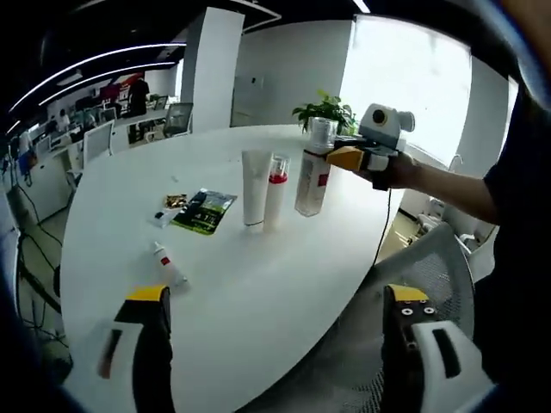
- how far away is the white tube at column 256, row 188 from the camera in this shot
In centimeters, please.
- 32.0 cm
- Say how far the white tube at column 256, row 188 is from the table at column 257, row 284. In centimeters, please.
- 17.0 cm
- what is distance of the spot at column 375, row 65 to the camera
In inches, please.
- 63.4 in
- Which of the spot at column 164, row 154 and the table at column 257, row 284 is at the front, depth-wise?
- the table at column 257, row 284
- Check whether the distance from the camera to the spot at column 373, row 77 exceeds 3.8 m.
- no
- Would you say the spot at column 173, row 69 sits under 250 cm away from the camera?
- no
